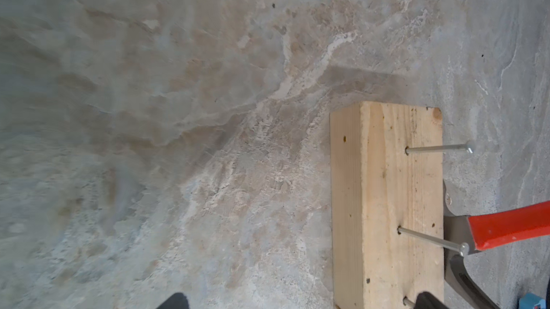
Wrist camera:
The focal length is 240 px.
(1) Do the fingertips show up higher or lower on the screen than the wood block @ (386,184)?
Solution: Lower
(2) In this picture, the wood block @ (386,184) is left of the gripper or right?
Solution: Right
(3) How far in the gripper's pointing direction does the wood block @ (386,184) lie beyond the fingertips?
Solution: 8 centimetres
